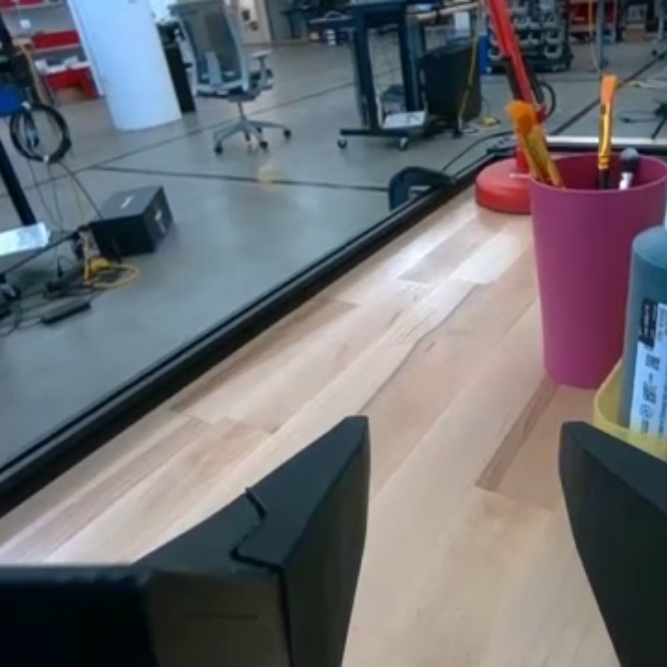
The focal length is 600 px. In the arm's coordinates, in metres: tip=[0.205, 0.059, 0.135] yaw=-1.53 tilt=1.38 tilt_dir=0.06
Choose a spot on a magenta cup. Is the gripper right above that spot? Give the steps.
Magenta cup: pixel (601, 262)
Going straight down, the gripper lands: below the picture
Offset right in the picture ≈ 0.085 m
Offset up in the picture ≈ 0.215 m
Picture right, in the arm's axes = (cos(yaw), sin(yaw)) = (cos(-1.53), sin(-1.53)) = (0.041, -0.999)
Picture up, in the arm's axes = (-sin(yaw), cos(yaw)) = (0.999, 0.041)
Move = offset right × picture right + offset up × picture up = 0.085 × (0.041, -0.999) + 0.215 × (0.999, 0.041) = (0.218, -0.076) m
New position = tip + move = (0.205, 0.059) + (0.218, -0.076) = (0.423, -0.017) m
Length of the move = √(0.218² + (-0.076)²) = 0.231 m
Lined up (within 0.02 m)? 0.231 ≥ 0.02, so no
